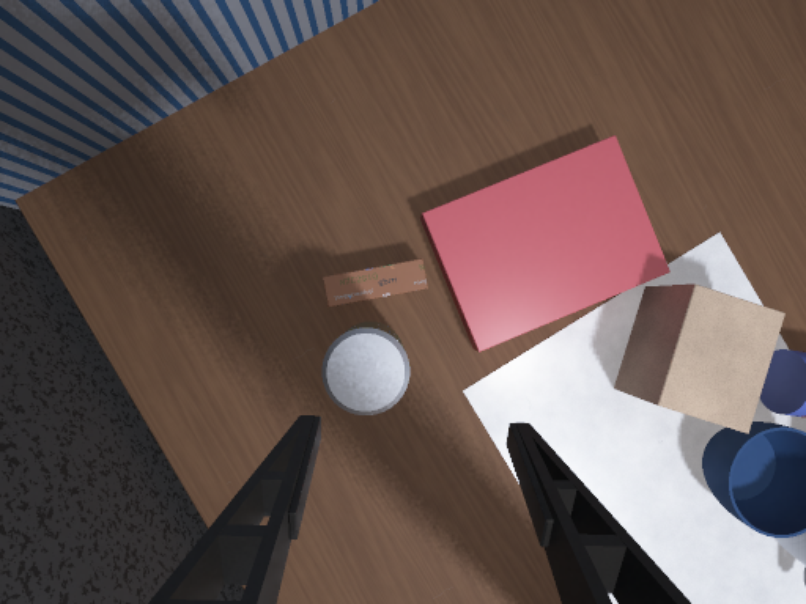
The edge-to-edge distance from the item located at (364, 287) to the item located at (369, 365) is 2.1 centimetres.
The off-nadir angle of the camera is 2°.
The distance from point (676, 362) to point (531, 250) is 15.6 centimetres.
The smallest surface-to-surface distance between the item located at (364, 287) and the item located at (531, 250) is 1.6 centimetres.
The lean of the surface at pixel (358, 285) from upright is 90°.
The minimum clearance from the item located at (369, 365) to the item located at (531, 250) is 6.4 centimetres.
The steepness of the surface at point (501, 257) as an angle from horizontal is 0°.
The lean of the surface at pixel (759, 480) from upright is 89°.
